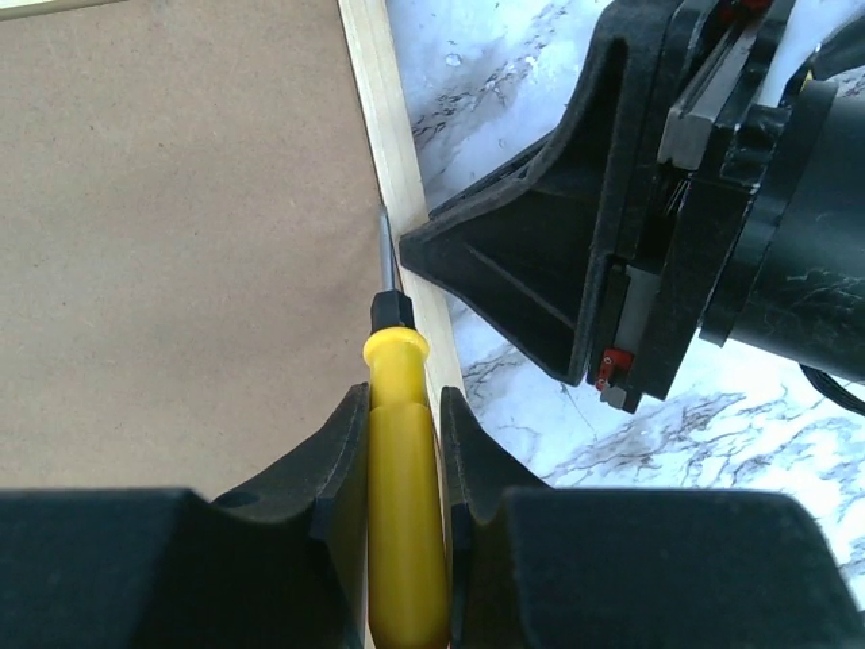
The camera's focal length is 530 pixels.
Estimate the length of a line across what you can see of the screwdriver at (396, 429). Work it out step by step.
Real span: about 1.3 cm
Endpoints: (369, 430), (432, 429)
Apparent span = sqrt((432 - 369)^2 + (430 - 429)^2) = 63 px
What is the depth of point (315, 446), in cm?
9.8
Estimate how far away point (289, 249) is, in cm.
20.0
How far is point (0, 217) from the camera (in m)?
0.18
